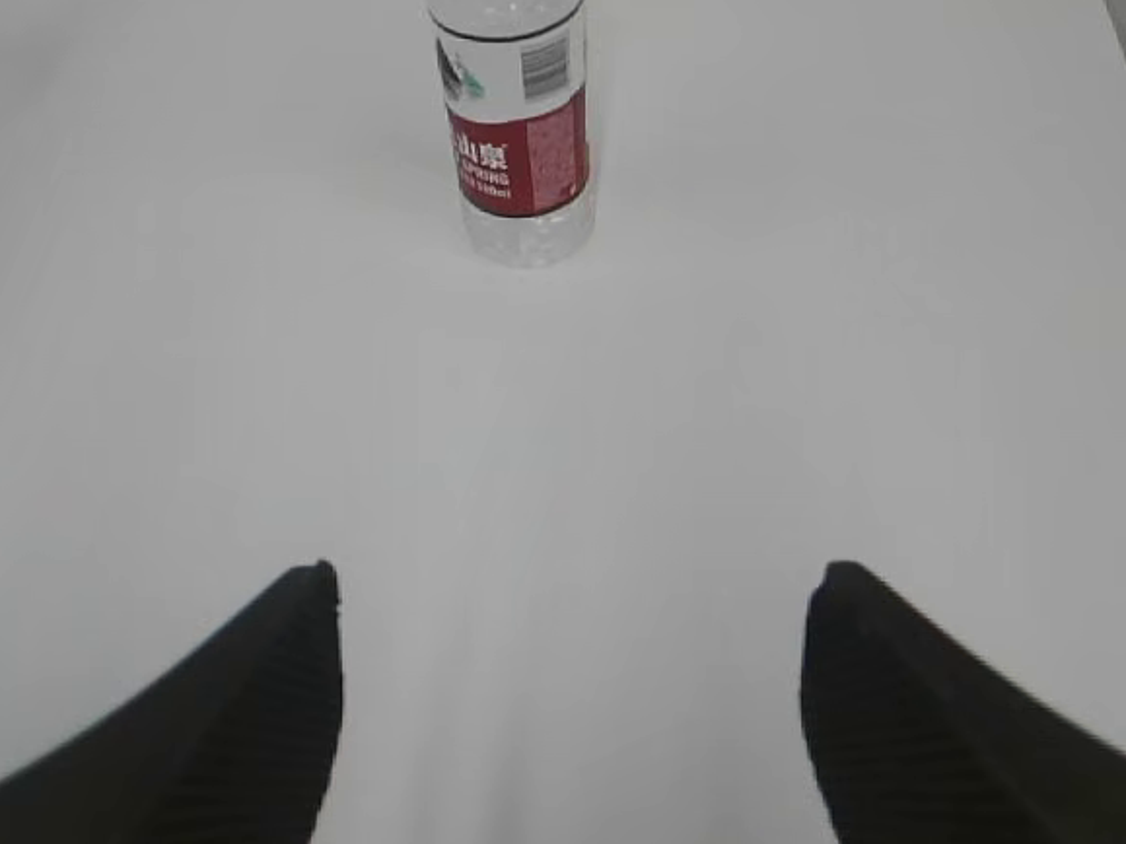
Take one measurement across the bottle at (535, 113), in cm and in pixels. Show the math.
Real size ≈ 5.6 cm
Endpoints: (449, 117), (585, 111)
Size in the image = √((585 − 449)² + (117 − 111)²) = 136 px
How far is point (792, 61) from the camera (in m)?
0.536
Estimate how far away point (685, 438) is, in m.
0.394
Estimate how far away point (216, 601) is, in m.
0.356
